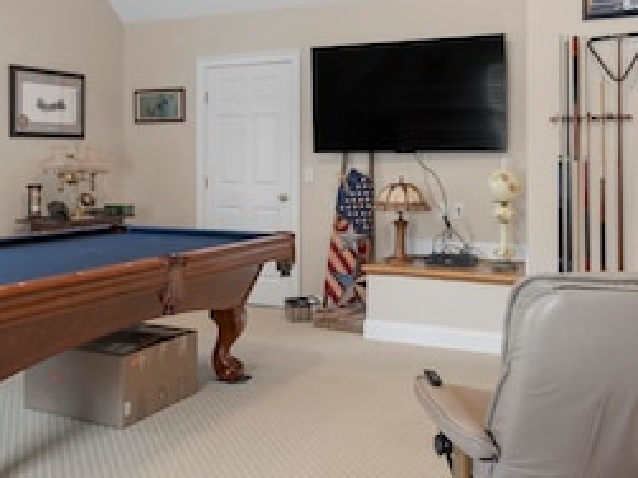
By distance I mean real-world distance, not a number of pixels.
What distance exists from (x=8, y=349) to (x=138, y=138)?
14.1 feet

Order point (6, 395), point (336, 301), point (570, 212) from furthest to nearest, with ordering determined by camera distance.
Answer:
1. point (336, 301)
2. point (570, 212)
3. point (6, 395)

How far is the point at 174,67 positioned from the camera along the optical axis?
623 cm

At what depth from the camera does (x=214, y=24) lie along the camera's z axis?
19.9ft

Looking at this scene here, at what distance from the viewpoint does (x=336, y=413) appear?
3550 millimetres

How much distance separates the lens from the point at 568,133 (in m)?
4.33

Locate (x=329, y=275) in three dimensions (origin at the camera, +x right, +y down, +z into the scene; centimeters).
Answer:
(6, 26, 562)

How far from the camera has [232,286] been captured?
12.1 ft

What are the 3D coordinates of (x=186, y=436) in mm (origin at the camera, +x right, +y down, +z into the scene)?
(-575, 825, 3191)

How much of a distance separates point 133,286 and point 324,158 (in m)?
3.15

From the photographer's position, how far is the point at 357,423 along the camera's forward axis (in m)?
3.42

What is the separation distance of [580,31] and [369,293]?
2.09 m

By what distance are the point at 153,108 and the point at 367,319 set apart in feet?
9.00

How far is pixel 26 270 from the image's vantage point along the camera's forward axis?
287 cm

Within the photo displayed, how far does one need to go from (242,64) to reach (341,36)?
2.96 feet

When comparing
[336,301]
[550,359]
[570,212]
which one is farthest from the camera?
[336,301]

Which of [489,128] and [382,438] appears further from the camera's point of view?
[489,128]

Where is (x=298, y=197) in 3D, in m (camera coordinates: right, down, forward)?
(-0.18, -0.35, 5.91)

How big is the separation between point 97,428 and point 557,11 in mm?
3355

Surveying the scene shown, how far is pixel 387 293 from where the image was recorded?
16.4 feet

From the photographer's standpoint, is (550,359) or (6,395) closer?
(550,359)

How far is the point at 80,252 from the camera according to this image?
3408 mm
